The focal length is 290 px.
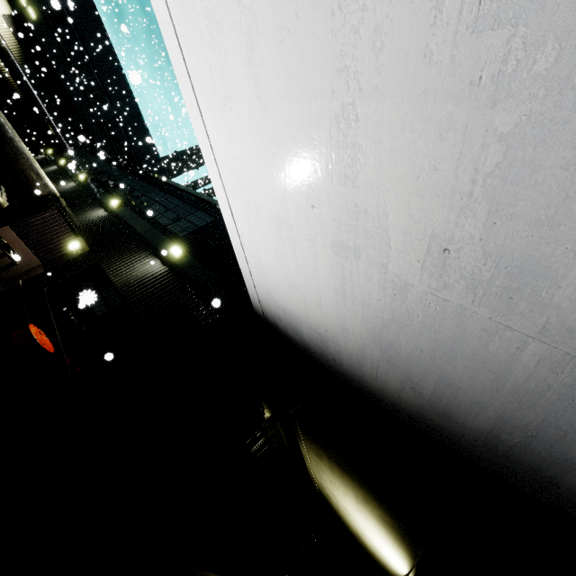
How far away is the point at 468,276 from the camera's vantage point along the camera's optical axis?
1.61m

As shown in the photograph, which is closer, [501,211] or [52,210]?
[501,211]

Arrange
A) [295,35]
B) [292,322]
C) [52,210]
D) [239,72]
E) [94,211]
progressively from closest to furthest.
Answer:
1. [295,35]
2. [239,72]
3. [292,322]
4. [94,211]
5. [52,210]

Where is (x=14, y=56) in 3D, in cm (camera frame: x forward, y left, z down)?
(2348, 2227, -1890)

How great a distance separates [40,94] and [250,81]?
1388 inches

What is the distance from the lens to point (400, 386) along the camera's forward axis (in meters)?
2.75

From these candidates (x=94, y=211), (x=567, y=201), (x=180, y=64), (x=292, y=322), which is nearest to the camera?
(x=567, y=201)

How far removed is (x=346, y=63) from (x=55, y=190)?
57.1 feet

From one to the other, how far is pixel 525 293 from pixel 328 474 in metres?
8.17

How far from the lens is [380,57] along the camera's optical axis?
1.34 metres

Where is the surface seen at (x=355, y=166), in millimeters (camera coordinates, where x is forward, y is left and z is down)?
(1775, -413, -752)

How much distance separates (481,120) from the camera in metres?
1.19

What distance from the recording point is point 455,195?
143cm

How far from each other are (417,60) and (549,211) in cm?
85

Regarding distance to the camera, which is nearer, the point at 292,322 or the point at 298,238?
the point at 298,238

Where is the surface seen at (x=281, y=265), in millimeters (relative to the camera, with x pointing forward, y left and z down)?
(3227, 76, -257)

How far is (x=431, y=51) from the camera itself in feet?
3.90

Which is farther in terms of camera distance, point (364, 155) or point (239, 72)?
point (239, 72)

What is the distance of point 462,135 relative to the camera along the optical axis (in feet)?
4.16

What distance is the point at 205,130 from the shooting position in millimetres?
2855

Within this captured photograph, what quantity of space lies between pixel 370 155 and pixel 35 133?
3334cm

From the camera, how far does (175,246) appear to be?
8.09 meters

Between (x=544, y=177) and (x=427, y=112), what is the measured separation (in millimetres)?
556
